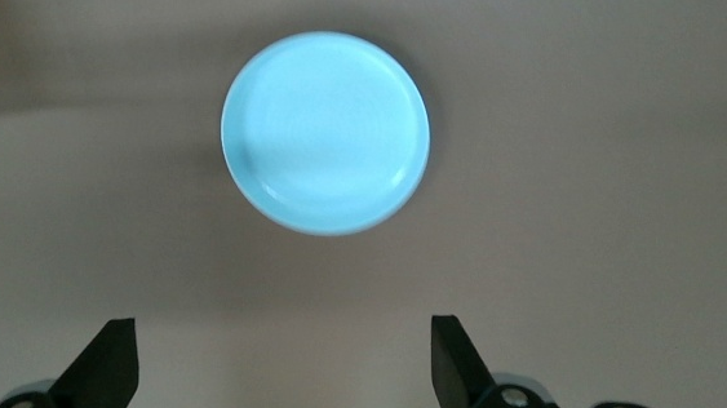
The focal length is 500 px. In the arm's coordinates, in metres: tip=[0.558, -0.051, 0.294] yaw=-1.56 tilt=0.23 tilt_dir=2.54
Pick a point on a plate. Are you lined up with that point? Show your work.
Plate: pixel (326, 134)
Spot straight below the gripper: (344, 111)
Error right in the image ≈ -0.017 m
Error up in the image ≈ -0.023 m
Image right, in the arm's axes = (cos(yaw), sin(yaw)) = (cos(-1.56), sin(-1.56)) = (0.011, -1.000)
Image up, in the arm's axes = (-sin(yaw), cos(yaw)) = (1.000, 0.011)
Move = error right × image right + error up × image up = -0.017 × (0.011, -1.000) + (-0.023) × (1.000, 0.011) = (-0.023, 0.017) m
New position = tip + move = (0.558, -0.051) + (-0.023, 0.017) = (0.535, -0.034) m
Length of the move = √((-0.023)² + 0.017²) = 0.029 m
Lined up (within 0.02 m)? 0.029 ≥ 0.02, so no
